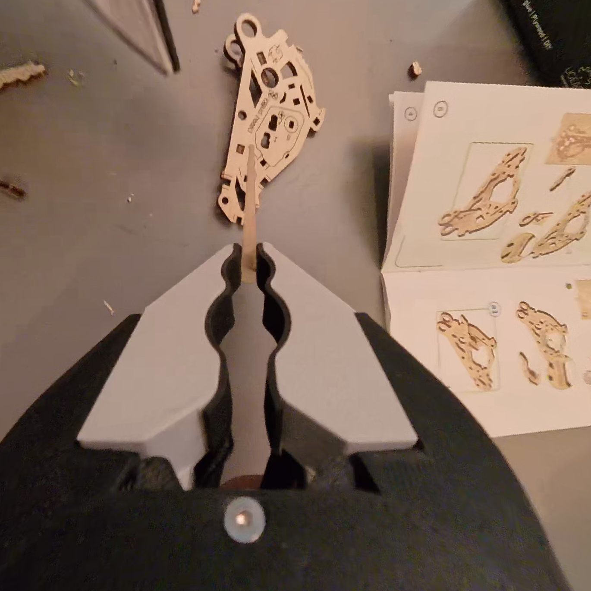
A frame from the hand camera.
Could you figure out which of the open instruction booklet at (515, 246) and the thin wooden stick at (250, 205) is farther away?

open instruction booklet

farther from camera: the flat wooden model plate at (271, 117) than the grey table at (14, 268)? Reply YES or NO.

YES

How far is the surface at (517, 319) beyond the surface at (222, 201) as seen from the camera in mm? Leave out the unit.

43

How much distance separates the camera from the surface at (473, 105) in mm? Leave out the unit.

158

